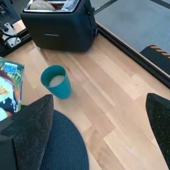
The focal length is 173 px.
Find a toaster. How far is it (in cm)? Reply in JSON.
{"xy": [59, 21], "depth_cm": 55.2}
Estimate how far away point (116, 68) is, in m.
0.589
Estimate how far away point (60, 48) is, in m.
0.671
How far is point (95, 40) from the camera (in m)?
0.691
